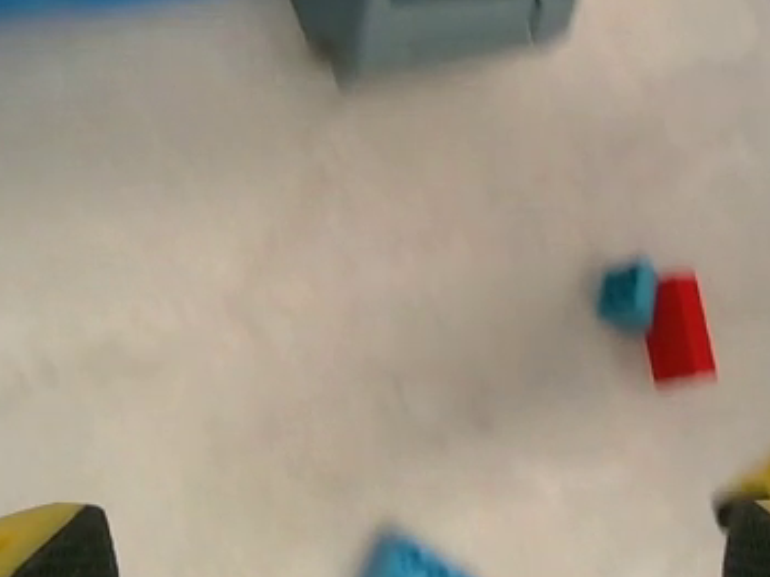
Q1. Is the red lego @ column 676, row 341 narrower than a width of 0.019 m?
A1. No

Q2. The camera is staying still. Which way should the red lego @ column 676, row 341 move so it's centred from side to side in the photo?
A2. Left

